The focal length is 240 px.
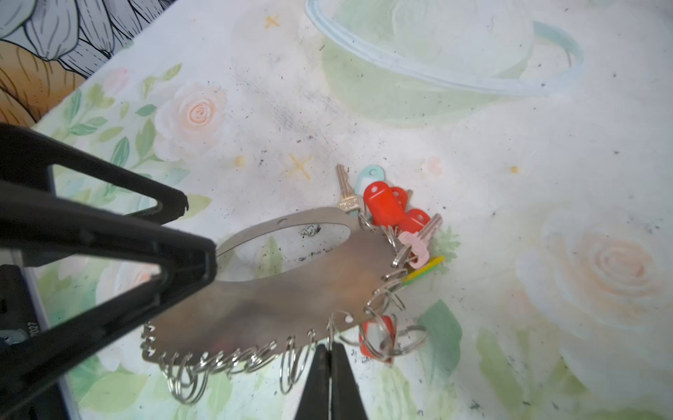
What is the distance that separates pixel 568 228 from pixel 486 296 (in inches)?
2.96

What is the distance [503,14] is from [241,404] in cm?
39.4

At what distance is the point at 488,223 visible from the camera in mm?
179

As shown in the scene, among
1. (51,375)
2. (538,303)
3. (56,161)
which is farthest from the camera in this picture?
(538,303)

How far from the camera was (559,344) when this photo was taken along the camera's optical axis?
0.153 meters

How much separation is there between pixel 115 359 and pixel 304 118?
0.266m

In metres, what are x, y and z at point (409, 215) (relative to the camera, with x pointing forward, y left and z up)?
(0.186, -0.063, 0.005)

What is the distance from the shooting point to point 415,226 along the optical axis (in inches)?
7.14

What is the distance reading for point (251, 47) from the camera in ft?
0.899

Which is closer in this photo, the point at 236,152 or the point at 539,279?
the point at 539,279

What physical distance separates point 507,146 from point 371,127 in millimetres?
111

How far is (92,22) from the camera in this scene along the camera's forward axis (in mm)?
322

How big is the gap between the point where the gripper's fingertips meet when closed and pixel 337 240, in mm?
108

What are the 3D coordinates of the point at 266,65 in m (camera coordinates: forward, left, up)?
(0.262, 0.070, 0.164)

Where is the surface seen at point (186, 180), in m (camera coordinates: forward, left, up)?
(0.242, 0.146, 0.040)

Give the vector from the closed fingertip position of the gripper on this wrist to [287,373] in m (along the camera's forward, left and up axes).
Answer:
(0.080, 0.030, -0.055)

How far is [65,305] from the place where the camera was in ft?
0.756

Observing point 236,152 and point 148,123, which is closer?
point 236,152

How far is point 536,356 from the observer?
0.153 metres

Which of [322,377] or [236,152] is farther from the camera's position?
[236,152]

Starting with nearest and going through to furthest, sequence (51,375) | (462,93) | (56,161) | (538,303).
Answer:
(51,375), (56,161), (538,303), (462,93)

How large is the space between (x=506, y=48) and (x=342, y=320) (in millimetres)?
268

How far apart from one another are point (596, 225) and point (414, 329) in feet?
0.477

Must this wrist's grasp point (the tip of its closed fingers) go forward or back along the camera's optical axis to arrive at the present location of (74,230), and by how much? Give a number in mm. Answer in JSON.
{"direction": "back", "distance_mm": 40}

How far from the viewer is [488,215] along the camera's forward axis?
0.181 metres

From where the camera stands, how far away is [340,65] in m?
0.244

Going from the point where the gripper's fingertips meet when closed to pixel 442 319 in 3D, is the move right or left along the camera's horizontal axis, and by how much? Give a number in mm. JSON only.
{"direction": "right", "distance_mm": 82}
